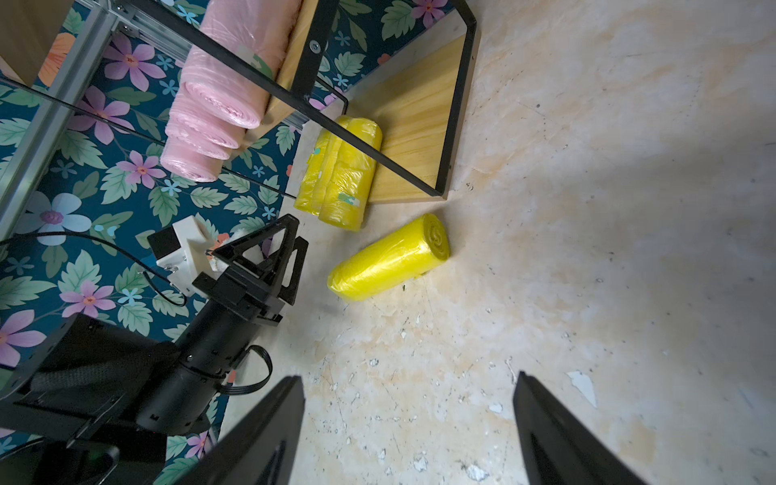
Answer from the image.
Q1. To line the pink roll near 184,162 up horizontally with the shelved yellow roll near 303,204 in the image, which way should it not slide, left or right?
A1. left

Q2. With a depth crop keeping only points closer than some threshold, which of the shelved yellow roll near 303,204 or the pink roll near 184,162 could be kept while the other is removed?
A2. the pink roll

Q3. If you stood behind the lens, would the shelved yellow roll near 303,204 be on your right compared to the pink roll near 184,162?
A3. yes

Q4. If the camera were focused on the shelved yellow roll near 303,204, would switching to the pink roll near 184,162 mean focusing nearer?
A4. yes

